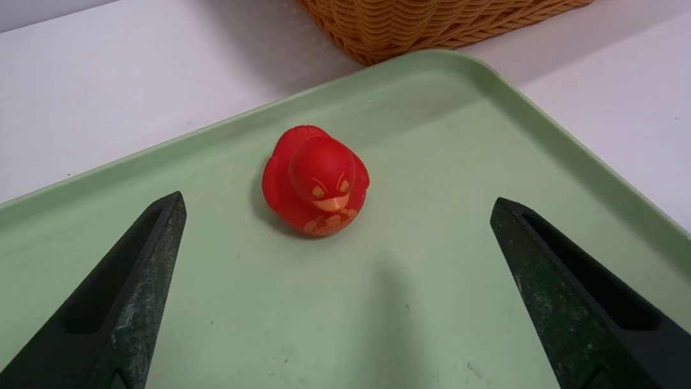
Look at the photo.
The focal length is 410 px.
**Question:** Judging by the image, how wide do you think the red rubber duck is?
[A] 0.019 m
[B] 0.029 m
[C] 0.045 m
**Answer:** C

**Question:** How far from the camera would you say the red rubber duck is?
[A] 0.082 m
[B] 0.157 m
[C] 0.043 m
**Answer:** B

